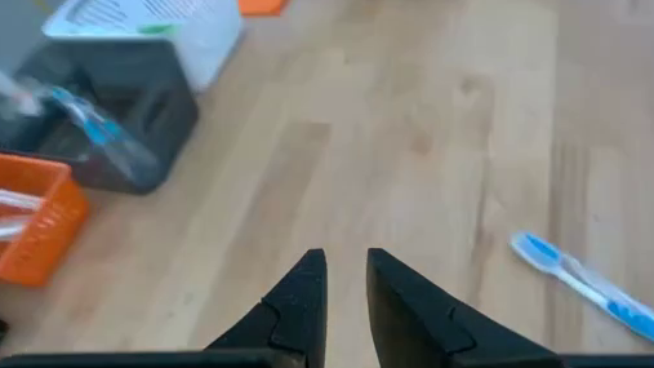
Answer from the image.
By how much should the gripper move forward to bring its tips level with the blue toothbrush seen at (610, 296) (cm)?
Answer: About 13.0 cm.
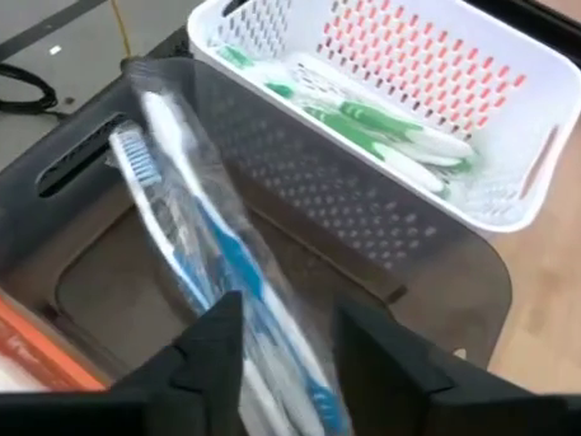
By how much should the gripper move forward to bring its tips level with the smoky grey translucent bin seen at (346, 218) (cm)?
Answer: About 12.6 cm.
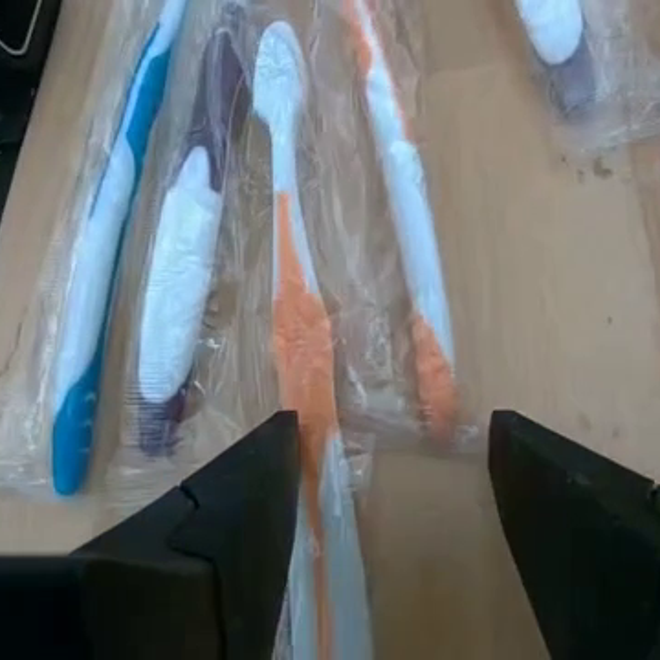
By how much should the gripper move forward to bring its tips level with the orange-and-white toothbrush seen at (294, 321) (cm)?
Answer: About 2.3 cm.
